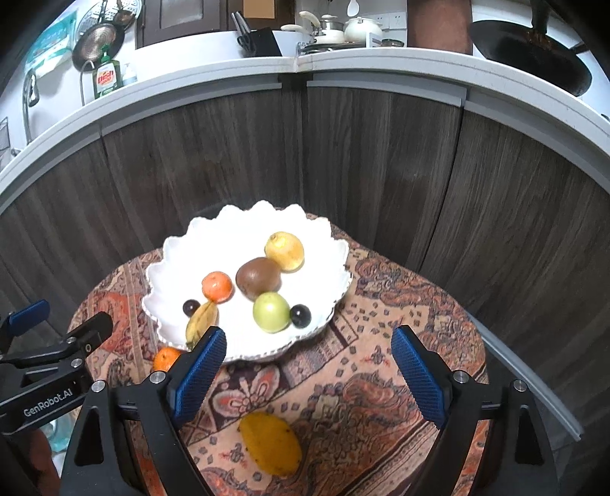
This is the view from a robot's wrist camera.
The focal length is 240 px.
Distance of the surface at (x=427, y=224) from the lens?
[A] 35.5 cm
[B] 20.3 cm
[A] 35.5 cm

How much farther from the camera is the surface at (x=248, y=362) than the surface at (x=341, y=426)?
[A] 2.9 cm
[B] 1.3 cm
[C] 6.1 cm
[C] 6.1 cm

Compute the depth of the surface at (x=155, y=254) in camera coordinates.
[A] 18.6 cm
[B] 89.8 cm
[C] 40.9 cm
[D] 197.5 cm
[C] 40.9 cm

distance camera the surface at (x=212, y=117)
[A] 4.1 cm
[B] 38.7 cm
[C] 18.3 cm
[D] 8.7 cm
[B] 38.7 cm

